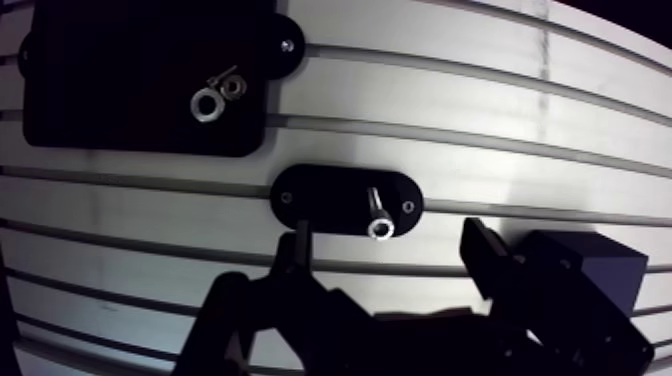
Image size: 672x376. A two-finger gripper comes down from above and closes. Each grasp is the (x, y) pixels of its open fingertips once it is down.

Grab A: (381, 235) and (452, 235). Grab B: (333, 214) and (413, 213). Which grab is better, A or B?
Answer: B

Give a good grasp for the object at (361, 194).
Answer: [[372, 255], [376, 165]]

